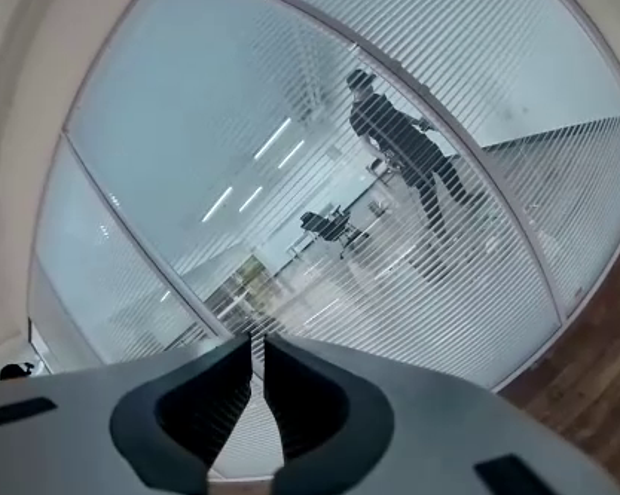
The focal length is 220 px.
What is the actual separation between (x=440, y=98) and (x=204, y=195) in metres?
0.75

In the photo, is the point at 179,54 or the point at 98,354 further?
the point at 98,354

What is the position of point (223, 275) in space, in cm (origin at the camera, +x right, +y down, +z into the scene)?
(-28.3, 10.0, 71.3)

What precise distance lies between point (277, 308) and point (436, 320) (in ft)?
1.62

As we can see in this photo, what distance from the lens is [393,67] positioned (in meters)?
0.49

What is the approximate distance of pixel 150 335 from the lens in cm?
78.8

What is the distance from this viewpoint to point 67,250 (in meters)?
0.76

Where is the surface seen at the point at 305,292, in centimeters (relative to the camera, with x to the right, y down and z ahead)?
(-1.1, 13.6, 69.1)

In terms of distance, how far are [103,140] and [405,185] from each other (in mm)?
1147

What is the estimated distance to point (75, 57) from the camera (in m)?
0.48

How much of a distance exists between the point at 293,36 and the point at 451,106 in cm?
48.1

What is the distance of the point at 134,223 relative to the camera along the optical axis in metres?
0.70

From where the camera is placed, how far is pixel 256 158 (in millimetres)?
608

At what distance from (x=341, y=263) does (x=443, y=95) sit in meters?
0.55

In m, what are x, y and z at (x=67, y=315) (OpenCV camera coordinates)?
(-1.476, 0.503, 0.893)

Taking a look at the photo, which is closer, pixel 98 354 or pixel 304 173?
pixel 304 173

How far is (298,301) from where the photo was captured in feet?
2.28

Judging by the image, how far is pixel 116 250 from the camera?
706 mm

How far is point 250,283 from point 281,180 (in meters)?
0.34

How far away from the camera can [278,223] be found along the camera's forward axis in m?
0.65
